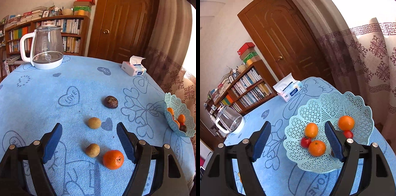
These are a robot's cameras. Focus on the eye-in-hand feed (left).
### Please tell me the depth of the blue tablecloth located at (30, 98) as seen from the camera.
[A] 10.8 cm
[B] 20.7 cm
[B]

### Estimate the distance that separates the blue tablecloth located at (30, 98) and the spot at (80, 174).
[A] 3.2 cm
[B] 22.6 cm
[C] 6.2 cm
[D] 11.8 cm
[B]

### Tell me: the spot at (91, 104) or the spot at (91, 151), which is nearer the camera?
[A] the spot at (91, 104)
[B] the spot at (91, 151)
[B]

### distance from the spot at (87, 130) to the spot at (60, 76)?
[A] 14.3 cm
[B] 51.7 cm
[C] 33.7 cm
[D] 22.0 cm
[D]

### For the spot at (84, 91) and the spot at (80, 174), how much farther from the camera is the first?
[A] 16.4 cm
[B] 29.5 cm
[C] 9.2 cm
[D] 5.1 cm
[A]

### how far away is the spot at (60, 76) from the camera in this shot
[A] 14.7 cm
[B] 30.9 cm
[C] 7.0 cm
[D] 3.4 cm
[B]

### What's the range from the camera to the spot at (125, 147)?
[A] 62.4 cm
[B] 32.0 cm
[C] 16.4 cm
[D] 8.4 cm
[D]

